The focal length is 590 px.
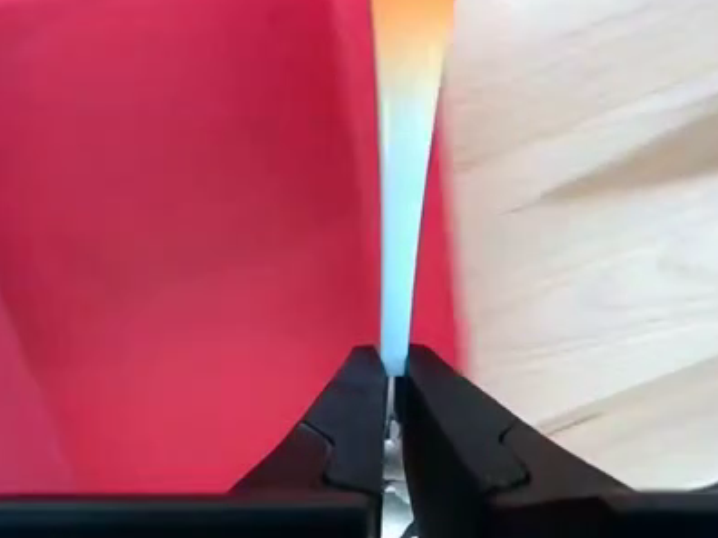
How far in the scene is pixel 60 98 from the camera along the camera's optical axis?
0.144 metres

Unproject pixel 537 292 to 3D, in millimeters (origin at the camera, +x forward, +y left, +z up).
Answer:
(170, -51, -7)

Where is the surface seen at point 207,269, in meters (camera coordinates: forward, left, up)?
(0.162, 0.042, 0.000)

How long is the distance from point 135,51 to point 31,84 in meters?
0.027

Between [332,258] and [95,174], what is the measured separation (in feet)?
0.218

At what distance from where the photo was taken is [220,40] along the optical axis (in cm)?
14.2

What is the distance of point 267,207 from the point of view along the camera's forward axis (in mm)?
158

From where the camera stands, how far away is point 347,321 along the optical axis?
0.171m

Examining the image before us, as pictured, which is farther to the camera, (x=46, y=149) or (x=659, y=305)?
(x=659, y=305)

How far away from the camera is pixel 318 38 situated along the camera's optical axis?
14.4 centimetres

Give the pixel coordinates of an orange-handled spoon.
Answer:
(405, 71)

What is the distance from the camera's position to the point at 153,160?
15.1cm

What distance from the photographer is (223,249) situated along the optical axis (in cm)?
16.1

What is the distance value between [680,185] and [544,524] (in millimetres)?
142

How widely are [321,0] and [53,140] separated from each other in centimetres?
7.6

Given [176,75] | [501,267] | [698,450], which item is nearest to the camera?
[176,75]

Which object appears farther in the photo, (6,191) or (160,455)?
(160,455)

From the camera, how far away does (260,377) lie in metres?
0.175
